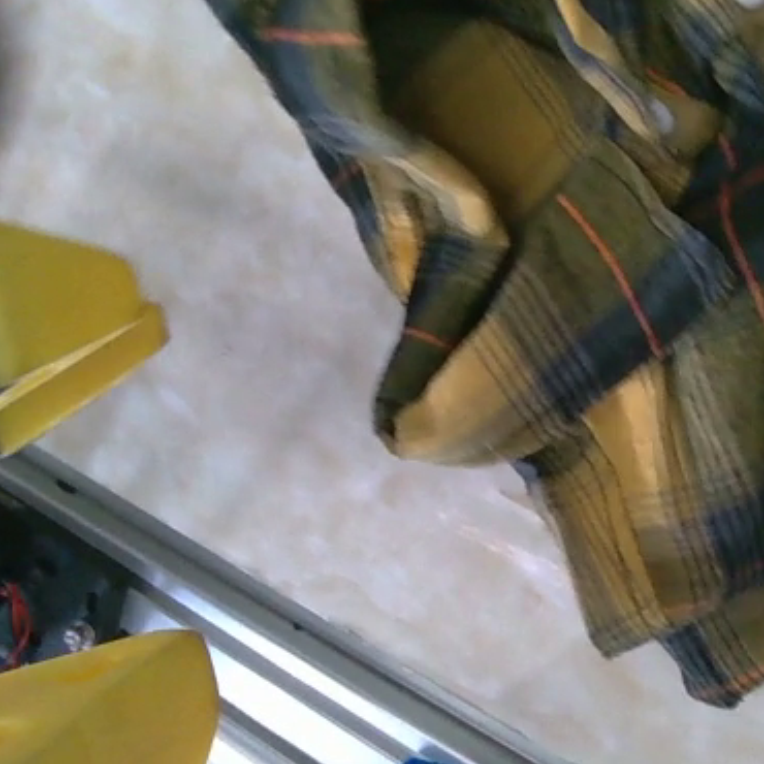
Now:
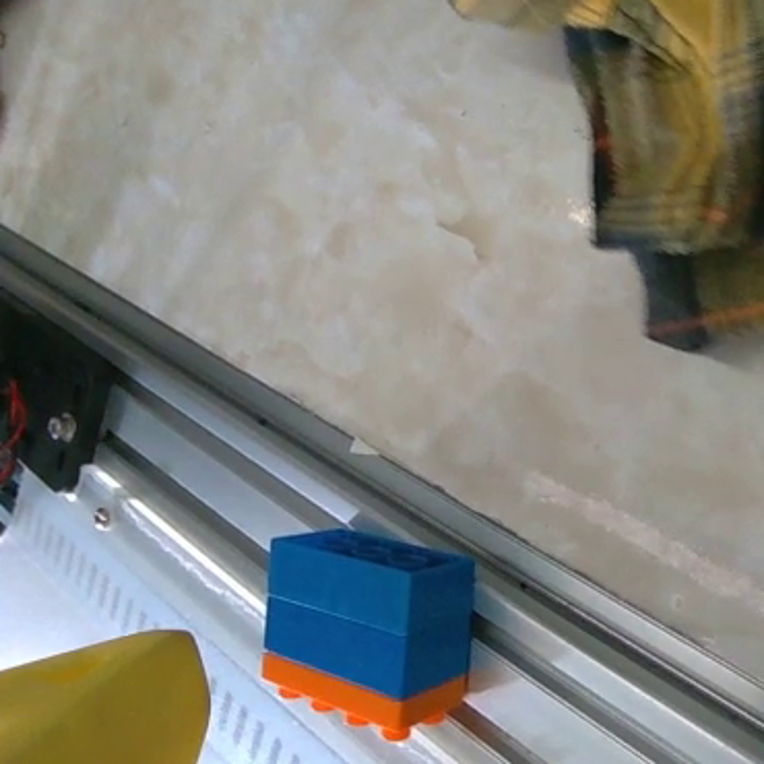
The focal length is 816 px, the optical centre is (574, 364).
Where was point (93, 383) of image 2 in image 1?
[109, 590]
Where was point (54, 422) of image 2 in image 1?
[71, 634]
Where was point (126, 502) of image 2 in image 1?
hidden
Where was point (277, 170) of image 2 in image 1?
[314, 408]
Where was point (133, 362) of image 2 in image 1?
[148, 566]
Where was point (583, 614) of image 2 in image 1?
out of view
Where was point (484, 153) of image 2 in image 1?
hidden
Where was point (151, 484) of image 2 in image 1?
hidden
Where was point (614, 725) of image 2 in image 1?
out of view
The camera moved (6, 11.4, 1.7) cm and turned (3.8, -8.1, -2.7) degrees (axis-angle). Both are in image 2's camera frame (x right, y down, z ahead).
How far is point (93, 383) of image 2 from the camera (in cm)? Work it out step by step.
Same point in image 1: (109, 590)
Lens distortion: small
Without the rotation = (109, 590) rotated by (-3.8, 8.1, 2.7) degrees = (234, 613)
Disparity in y = 613 - 383 = 230 px
Pixels from centre = 613 - 364 = 249 px
Depth = (focal length * move down - pixels from centre * move ahead) / disparity = (816 * 11.4 - 249 * 1.7) / 230 = (9302.4 - 423.3) / 230 = 8879.1 / 230 = 38.6 cm
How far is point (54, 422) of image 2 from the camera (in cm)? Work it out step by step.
Same point in image 1: (71, 634)
Lens distortion: small
Without the rotation = (71, 634) rotated by (-3.8, 8.1, 2.7) degrees = (197, 653)
Disparity in y = 653 - 422 = 231 px
Pixels from centre = 653 - 364 = 289 px
Depth = (focal length * move down - pixels from centre * move ahead) / disparity = (816 * 11.4 - 289 * 1.7) / 231 = (9302.4 - 491.3) / 231 = 8811.1 / 231 = 38.1 cm
